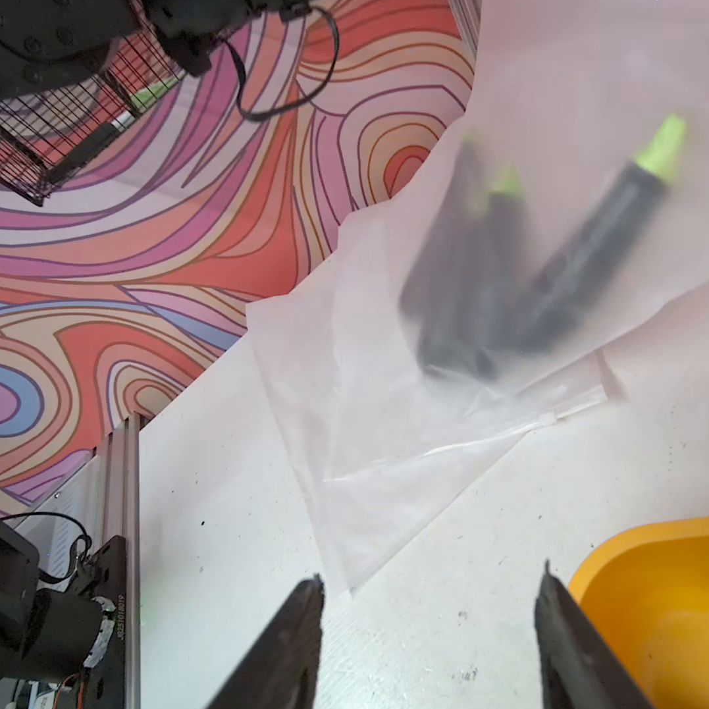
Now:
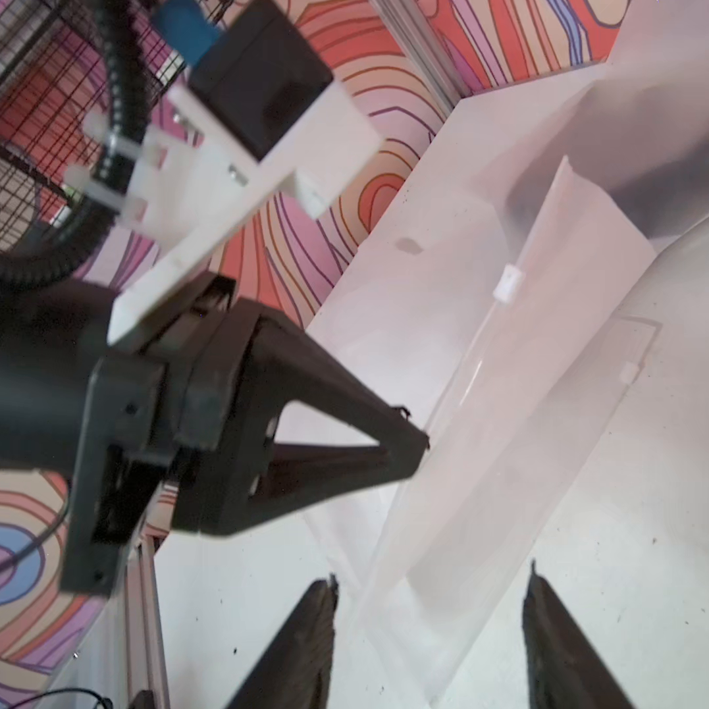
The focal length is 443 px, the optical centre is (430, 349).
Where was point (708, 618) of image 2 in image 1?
[558, 575]
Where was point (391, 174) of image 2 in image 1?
[420, 147]
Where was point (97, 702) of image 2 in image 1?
[79, 534]
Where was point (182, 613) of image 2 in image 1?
[159, 484]
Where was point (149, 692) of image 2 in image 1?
[122, 538]
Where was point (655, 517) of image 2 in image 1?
[546, 501]
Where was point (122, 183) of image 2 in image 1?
moved
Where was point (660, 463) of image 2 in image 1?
[562, 464]
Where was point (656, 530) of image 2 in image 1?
[543, 510]
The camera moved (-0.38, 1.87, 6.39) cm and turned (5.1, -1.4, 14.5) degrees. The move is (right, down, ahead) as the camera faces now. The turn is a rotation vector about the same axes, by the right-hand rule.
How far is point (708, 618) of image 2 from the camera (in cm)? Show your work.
In image 1: (558, 575)
Lens distortion: small, but non-square pixels can throw off triangulation
Depth ≈ 19.1 cm
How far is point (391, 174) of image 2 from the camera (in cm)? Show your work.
In image 1: (420, 147)
Lens distortion: small, but non-square pixels can throw off triangulation
Depth ≈ 66.3 cm
